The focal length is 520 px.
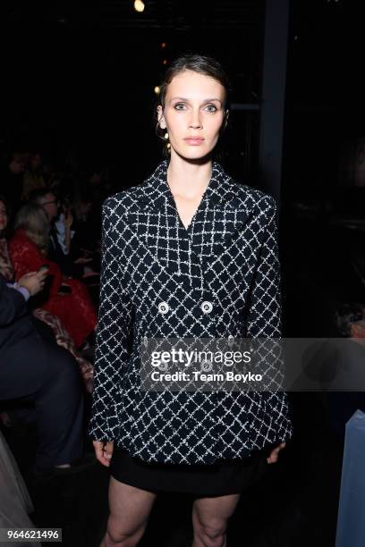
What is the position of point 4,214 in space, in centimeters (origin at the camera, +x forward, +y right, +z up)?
(315, -107, 36)

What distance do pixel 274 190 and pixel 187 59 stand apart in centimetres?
242

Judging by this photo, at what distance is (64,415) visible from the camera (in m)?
2.93

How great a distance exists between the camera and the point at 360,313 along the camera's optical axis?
3.14 metres

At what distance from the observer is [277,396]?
158 centimetres

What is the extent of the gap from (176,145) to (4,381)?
5.89ft

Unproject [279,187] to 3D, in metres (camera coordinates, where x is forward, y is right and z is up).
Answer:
(3.78, 0.70, 0.62)

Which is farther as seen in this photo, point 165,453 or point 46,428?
point 46,428

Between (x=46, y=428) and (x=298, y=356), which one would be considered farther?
(x=298, y=356)

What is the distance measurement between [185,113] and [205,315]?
22.4 inches

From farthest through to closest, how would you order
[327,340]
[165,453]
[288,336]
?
1. [288,336]
2. [327,340]
3. [165,453]

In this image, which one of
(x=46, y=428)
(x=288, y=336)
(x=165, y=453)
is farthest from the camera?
(x=288, y=336)

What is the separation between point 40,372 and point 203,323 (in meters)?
1.65

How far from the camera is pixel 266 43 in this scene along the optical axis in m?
3.60

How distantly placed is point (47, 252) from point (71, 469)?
1.88 metres

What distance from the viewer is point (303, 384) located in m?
3.80

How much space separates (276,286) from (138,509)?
0.80m

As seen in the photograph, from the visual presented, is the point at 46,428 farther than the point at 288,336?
No

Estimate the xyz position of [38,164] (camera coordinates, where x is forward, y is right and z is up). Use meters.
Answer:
(6.30, -1.74, 1.32)

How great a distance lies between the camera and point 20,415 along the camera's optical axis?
11.0 feet

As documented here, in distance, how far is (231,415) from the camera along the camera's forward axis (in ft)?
4.82

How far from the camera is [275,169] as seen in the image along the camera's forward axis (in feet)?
12.5

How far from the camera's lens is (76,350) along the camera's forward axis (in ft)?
11.2
